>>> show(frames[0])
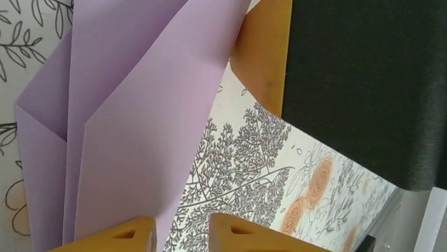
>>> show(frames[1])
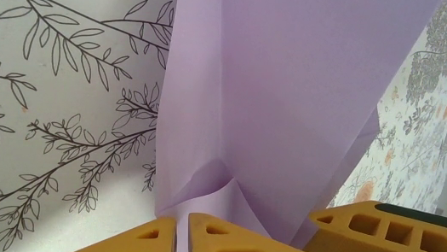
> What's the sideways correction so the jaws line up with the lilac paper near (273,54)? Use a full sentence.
The lateral move that lines the hand up with the lilac paper near (273,54) is 29 mm right.
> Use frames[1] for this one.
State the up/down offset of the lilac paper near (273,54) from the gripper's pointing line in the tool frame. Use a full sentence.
On the wrist cam picture, the lilac paper near (273,54) is away from where the fingers aim, vertically, by 40 mm up.
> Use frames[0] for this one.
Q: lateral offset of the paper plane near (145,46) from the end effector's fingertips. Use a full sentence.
To be in line with the paper plane near (145,46), the fingertips should slide 11 mm left.
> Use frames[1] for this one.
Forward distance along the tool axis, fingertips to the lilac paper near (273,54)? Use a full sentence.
Along the gripper's pointing direction, the lilac paper near (273,54) lies ahead of the fingertips by 34 mm.
